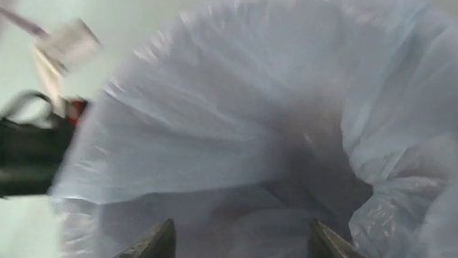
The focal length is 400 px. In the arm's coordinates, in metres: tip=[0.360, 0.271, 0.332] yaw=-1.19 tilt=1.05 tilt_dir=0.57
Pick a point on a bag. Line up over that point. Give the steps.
Bag: at (314, 103)
Where the gripper would land: (327, 235)
Gap right in the image ≈ 0.010 m (as if seen from straight overhead; perspective puts the point's pixel left of the landing spot)
Gap up in the image ≈ 0.098 m
Image right, in the arm's axes = (cos(yaw), sin(yaw)) = (cos(-1.19), sin(-1.19)) = (0.372, -0.928)
Image up, in the arm's axes = (-sin(yaw), cos(yaw)) = (0.928, 0.372)
Move = gap right · image right + gap up · image up = 0.010 · (0.372, -0.928) + 0.098 · (0.928, 0.372) = (0.095, 0.027) m
Target = tip + move = (0.360, 0.271) + (0.095, 0.027) = (0.455, 0.298) m
Distance to move = √(0.095² + 0.027²) = 0.099 m
Lined up before the move (within 0.02 m)? 0.099 ≥ 0.02, so no
